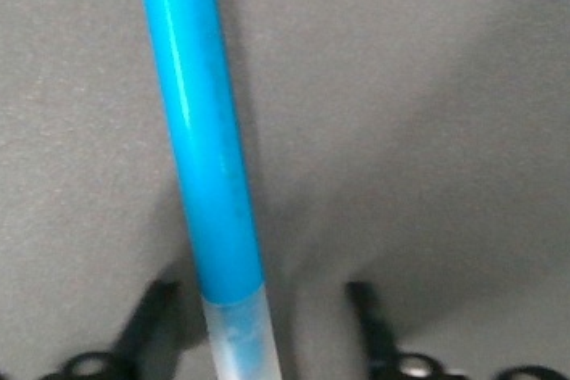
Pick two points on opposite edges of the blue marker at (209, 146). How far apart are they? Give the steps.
Actual span ~ 1.4 cm
Edge pixels: (174, 152), (239, 141)
Apparent span = sqrt((239 - 174)**2 + (152 - 141)**2) = 66 px
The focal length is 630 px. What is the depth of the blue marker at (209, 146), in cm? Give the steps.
Depth = focal length * actual span / apparent span = 630 * 1.4 / 66 = 13.4 cm
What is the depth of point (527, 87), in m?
0.144
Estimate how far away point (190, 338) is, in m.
0.158
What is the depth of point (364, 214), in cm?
15.1
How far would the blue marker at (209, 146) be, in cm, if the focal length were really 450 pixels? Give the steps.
Depth = focal length * actual span / apparent span = 450 * 1.4 / 66 = 9.5 cm
